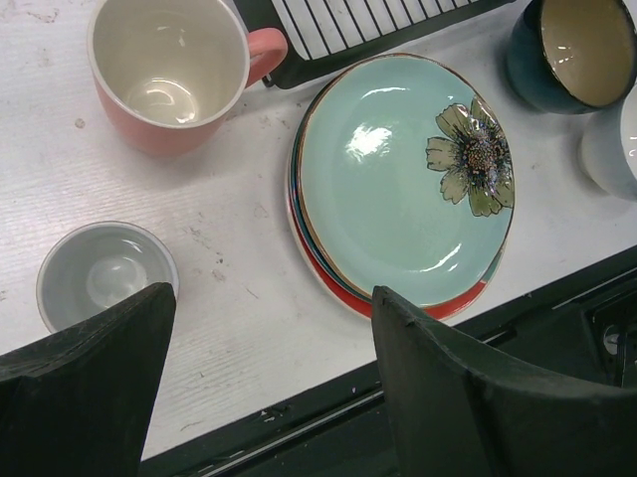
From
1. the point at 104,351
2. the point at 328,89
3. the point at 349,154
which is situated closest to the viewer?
the point at 104,351

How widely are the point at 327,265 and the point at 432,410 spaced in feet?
0.749

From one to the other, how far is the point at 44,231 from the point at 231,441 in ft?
0.664

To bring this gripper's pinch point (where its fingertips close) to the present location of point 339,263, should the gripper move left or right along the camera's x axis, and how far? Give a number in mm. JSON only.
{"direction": "right", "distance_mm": 32}

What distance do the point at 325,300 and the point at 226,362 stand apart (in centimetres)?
9.3

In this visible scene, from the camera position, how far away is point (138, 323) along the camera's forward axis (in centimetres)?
11.1

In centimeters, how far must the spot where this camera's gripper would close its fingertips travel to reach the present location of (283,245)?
19.5

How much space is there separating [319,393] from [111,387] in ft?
0.900

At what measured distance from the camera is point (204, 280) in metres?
0.315

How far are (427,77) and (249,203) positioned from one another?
17.9 cm

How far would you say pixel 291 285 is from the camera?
1.123ft

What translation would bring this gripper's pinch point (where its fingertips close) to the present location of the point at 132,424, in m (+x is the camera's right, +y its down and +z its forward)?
(-0.032, 0.030, -0.041)

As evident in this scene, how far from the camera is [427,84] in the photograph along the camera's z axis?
0.362 m

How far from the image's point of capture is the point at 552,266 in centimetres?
45.6

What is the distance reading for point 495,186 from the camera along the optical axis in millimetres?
384

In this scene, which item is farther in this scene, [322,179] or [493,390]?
[322,179]

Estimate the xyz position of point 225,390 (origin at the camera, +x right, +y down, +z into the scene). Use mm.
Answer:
(-70, 114, 317)

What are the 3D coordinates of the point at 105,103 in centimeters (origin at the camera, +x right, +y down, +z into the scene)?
(-11.3, -7.2, 22.0)

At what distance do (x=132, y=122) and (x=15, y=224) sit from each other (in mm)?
125

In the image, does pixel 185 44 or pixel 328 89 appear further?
pixel 328 89

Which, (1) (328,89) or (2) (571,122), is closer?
(1) (328,89)

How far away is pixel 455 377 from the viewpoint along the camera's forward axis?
0.250ft

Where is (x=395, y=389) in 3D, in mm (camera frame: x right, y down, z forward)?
(20, 40, 116)

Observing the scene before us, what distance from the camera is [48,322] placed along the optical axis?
19.9 cm

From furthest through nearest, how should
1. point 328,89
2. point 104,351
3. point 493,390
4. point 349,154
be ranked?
point 349,154
point 328,89
point 104,351
point 493,390

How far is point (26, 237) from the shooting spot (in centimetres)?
27.0

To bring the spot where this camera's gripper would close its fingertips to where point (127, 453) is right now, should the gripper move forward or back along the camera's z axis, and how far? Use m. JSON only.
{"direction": "back", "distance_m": 0.045}
